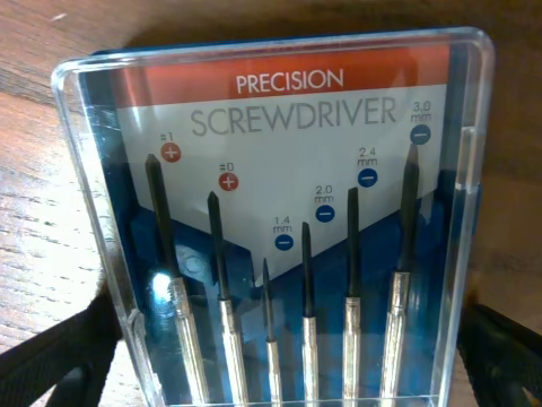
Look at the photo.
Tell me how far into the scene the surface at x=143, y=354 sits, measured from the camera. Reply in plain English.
From the viewpoint of this photo, the surface at x=143, y=354 is 9.0cm away.
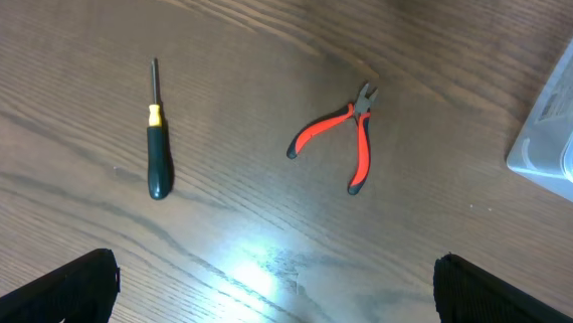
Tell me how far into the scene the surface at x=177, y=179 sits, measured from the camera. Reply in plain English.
From the viewpoint of this photo, the surface at x=177, y=179 is 34.9cm away.
